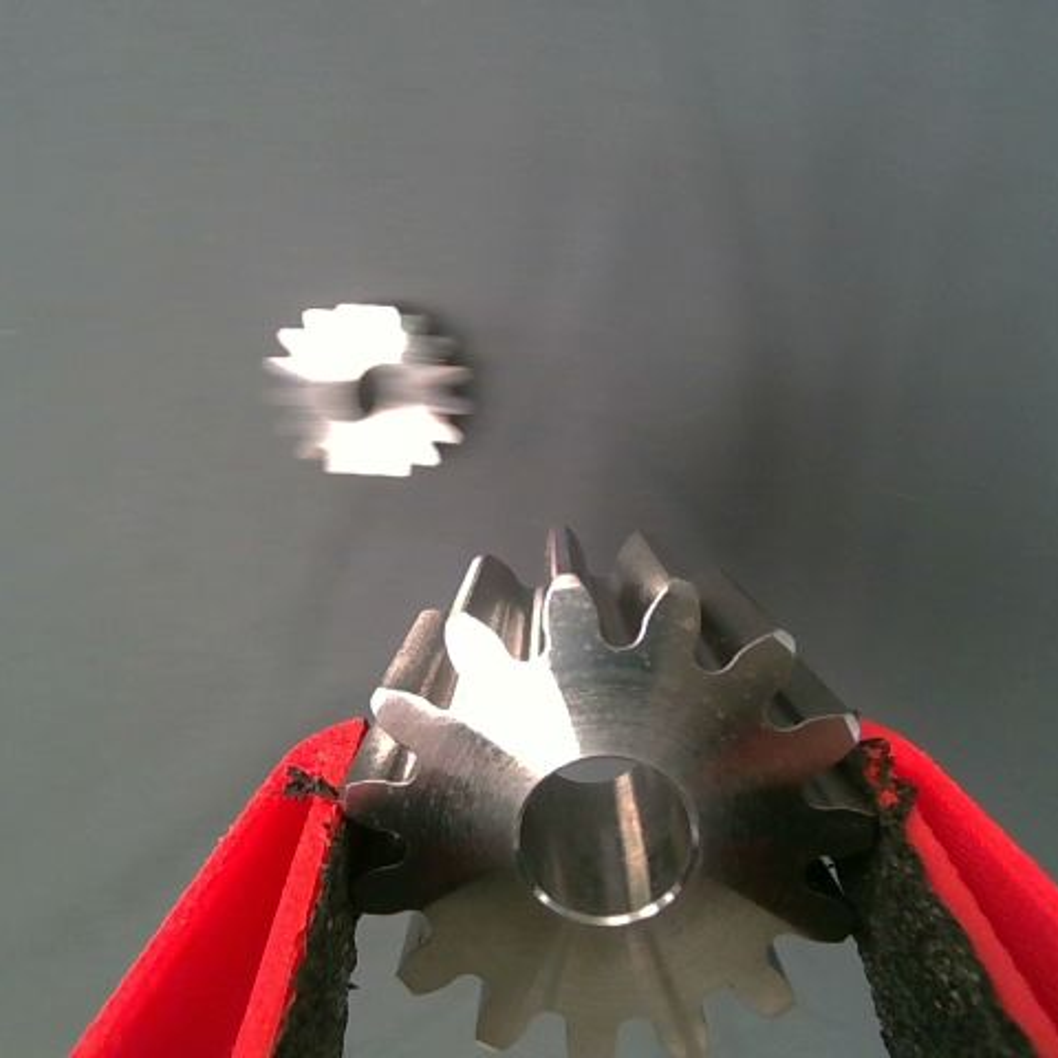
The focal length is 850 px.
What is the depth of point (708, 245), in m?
0.22
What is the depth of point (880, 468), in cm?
23.3
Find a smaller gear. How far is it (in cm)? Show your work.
Position in the image: (380, 384)
Edges: (366, 305), (366, 474)
Size in pixels = 474 - 305 = 169 px
Real size ≈ 4.5 cm
Distance = focal length * real size / size in pixels = 850 * 4.5 / 169 = 22.6 cm
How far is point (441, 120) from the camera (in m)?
0.21
